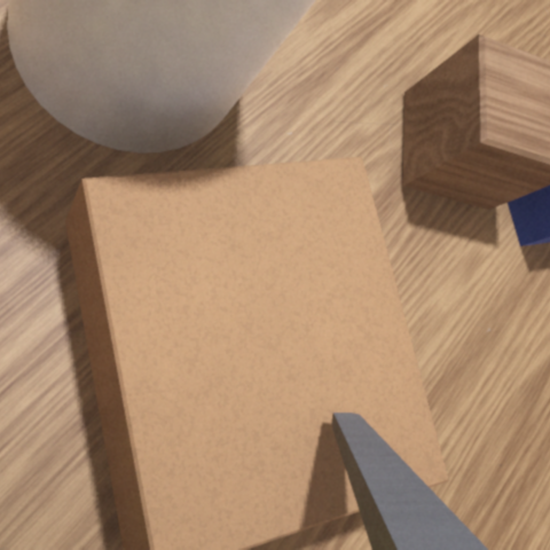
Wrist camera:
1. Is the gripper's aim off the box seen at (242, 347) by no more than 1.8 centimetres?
no
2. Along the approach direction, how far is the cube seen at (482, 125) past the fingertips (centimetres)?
7.1 centimetres in the pointing direction.
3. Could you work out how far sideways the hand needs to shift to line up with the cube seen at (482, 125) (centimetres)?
Close to 10.9 centimetres right.
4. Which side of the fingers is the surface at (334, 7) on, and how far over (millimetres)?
Best guess: 72 millimetres right.
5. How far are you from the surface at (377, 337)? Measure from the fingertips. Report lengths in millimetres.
Approximately 70 millimetres.
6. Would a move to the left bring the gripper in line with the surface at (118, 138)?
yes
